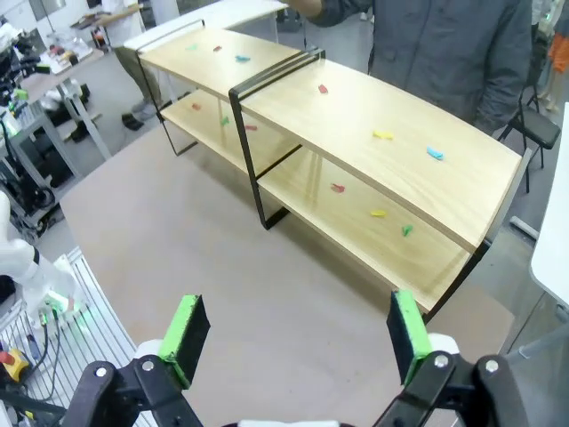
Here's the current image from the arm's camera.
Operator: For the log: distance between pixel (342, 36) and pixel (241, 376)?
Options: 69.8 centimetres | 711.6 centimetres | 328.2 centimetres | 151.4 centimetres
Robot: 328.2 centimetres
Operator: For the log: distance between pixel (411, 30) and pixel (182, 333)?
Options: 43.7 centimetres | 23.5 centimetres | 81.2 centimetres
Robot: 81.2 centimetres
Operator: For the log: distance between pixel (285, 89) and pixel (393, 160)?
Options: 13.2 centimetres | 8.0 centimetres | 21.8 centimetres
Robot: 21.8 centimetres
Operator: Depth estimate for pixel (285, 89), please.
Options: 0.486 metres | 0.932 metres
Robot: 0.486 metres
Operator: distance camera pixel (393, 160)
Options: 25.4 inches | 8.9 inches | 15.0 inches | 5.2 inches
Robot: 15.0 inches
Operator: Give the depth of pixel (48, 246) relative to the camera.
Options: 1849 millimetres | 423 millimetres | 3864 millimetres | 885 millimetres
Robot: 1849 millimetres
